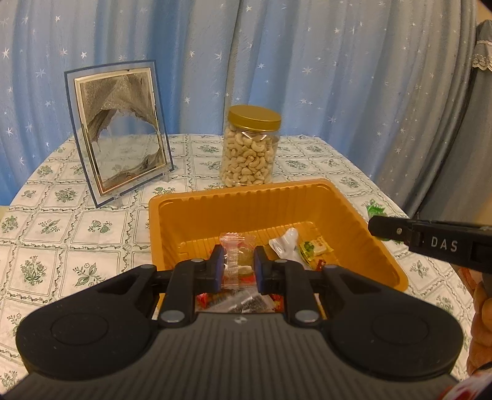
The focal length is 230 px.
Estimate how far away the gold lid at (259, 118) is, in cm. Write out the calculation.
Actual size ~ 8.7 cm
Edges: (228, 114), (280, 122)
Size in pixels = sqrt((280 - 228)**2 + (122 - 114)**2) = 53 px
Depth = focal length * actual size / size in pixels = 230 * 8.7 / 53 = 37.8 cm
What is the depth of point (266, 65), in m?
0.622
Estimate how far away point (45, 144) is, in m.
0.533
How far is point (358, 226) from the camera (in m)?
0.284
